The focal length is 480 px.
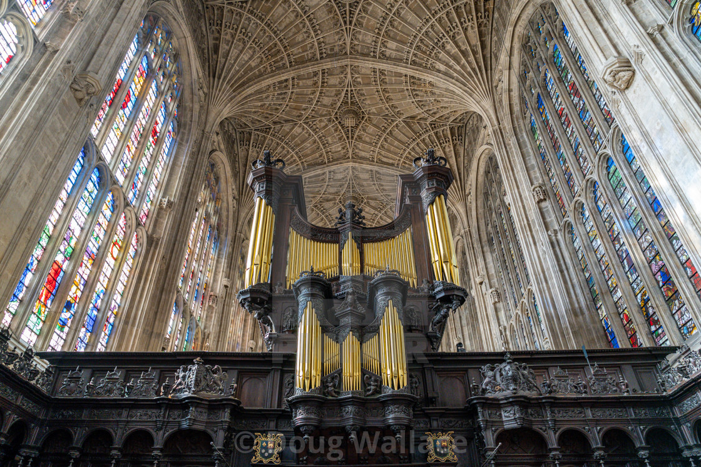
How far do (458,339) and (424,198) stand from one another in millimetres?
18065

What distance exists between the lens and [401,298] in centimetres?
991

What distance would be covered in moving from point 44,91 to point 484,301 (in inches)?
840

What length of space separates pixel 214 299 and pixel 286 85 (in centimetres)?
1156

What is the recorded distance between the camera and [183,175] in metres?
18.6

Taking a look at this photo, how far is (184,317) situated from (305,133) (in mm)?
12966

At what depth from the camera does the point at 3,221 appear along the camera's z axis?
28.5ft

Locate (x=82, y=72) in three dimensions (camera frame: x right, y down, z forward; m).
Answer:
(-6.09, -3.67, 10.95)

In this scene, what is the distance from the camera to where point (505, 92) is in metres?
20.4

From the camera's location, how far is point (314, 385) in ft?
27.8

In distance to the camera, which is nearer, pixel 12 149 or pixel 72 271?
pixel 12 149

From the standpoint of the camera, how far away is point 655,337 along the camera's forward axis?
1189 cm

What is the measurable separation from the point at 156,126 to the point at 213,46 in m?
6.19

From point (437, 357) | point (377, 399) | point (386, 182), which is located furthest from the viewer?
point (386, 182)

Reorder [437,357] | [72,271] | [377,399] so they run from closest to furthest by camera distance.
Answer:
[377,399] → [437,357] → [72,271]

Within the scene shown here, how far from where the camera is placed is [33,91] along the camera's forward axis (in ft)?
31.6

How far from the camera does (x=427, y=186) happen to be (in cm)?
1386

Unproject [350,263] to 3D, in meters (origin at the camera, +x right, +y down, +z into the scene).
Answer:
(-0.01, 0.74, 11.93)

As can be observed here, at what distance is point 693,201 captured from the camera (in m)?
8.93

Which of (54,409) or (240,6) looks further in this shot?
(240,6)

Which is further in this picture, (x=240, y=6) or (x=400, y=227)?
(x=240, y=6)

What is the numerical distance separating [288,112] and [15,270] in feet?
63.1

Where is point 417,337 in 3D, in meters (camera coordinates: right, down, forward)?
(1.43, 2.22, 10.34)
